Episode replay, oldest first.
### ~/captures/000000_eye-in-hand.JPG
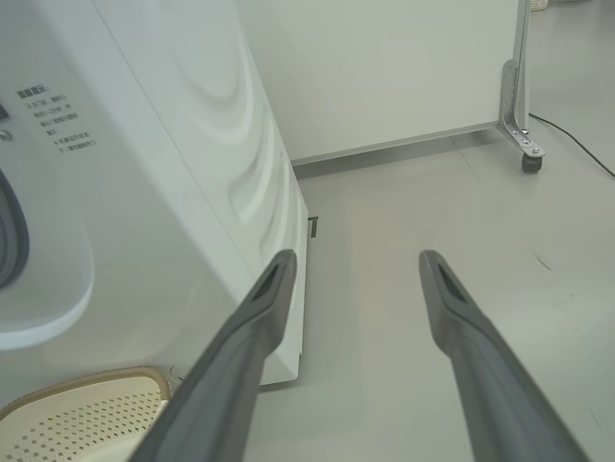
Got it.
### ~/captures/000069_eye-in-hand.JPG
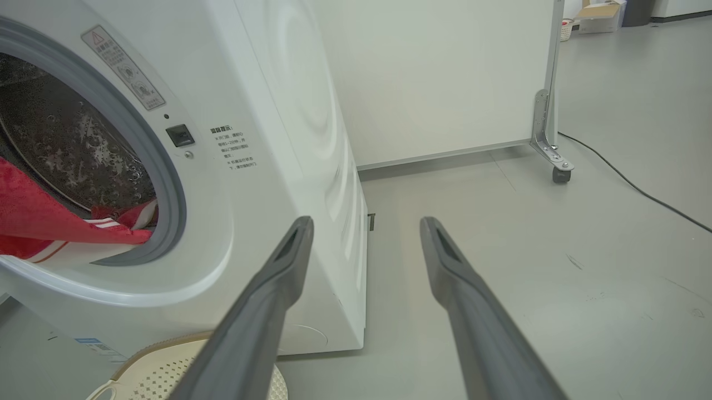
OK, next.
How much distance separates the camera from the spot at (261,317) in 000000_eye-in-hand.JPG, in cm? 7.7 cm
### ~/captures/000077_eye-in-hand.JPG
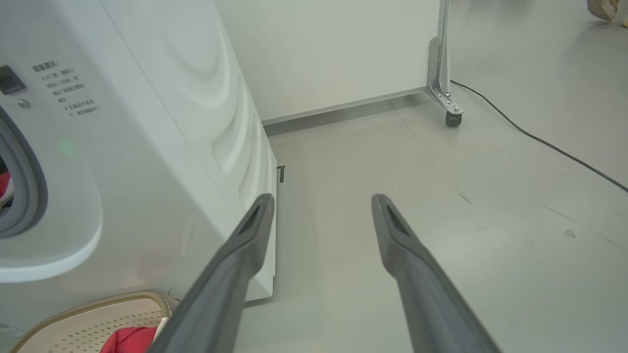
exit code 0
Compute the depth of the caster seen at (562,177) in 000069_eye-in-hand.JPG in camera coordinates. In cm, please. 71.1 cm
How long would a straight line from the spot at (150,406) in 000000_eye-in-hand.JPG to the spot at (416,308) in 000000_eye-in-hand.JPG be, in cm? 40.5 cm
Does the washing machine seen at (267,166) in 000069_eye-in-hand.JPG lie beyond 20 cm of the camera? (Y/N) Y
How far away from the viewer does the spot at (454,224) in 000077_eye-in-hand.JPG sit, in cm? 49.8 cm
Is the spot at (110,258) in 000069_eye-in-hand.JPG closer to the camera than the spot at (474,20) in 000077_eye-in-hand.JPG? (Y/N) Y
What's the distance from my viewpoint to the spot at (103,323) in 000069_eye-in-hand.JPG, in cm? 44.3 cm
